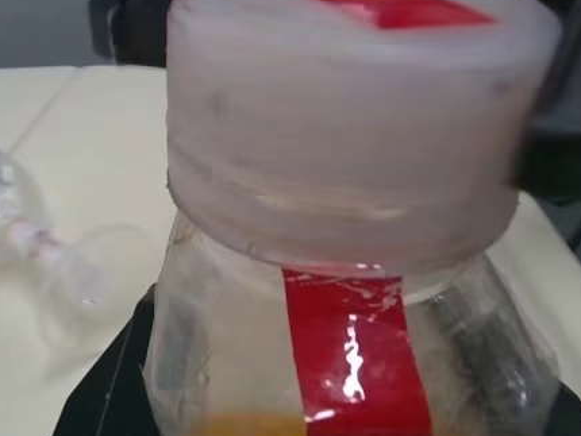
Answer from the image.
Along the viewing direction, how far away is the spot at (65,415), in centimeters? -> 6.1 cm
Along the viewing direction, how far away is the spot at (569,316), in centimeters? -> 29.0 cm
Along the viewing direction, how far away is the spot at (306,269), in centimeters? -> 5.8 cm
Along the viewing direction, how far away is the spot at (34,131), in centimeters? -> 46.9 cm
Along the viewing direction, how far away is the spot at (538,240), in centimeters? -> 34.4 cm
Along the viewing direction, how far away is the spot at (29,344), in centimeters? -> 26.2 cm
